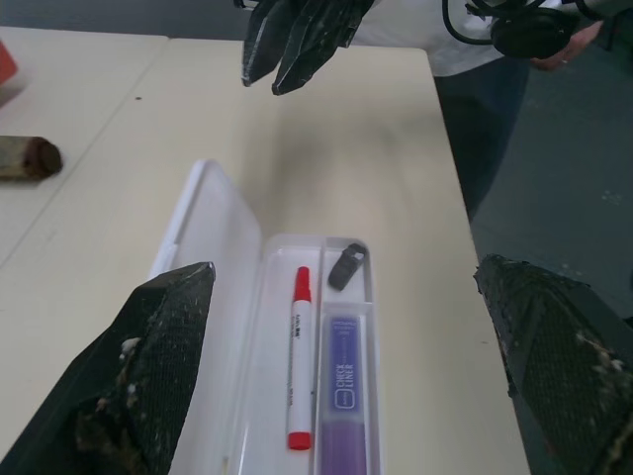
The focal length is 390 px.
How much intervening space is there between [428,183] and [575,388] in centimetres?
33.7

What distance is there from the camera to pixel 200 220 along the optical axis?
239 mm

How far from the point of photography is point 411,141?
43.0cm

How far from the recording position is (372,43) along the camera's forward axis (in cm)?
59.7

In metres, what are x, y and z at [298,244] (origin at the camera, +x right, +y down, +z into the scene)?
(-0.015, 0.005, 0.330)

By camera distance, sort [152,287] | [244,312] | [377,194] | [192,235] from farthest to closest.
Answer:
[377,194]
[244,312]
[192,235]
[152,287]

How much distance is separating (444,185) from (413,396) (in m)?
0.21

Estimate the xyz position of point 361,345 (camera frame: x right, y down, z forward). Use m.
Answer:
(0.032, 0.075, 0.273)

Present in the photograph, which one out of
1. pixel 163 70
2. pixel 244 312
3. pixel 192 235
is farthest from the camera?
pixel 163 70

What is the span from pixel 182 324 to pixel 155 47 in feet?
2.10

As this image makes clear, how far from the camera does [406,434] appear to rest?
0.794 ft

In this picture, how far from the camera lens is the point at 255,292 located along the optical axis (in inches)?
11.75

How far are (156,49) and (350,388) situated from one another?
0.58 meters

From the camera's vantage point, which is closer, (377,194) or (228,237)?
(228,237)

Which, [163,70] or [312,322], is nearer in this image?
[312,322]

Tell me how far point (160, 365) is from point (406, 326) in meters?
0.24

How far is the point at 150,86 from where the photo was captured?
1.697ft

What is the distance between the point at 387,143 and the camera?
42.6 centimetres

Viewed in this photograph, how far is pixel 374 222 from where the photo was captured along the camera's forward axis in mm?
353

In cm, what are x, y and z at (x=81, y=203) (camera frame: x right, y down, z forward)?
(-22.2, -3.3, 37.1)

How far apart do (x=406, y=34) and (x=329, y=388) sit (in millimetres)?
525

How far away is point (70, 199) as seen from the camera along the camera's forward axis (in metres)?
0.37

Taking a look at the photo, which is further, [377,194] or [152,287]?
[377,194]
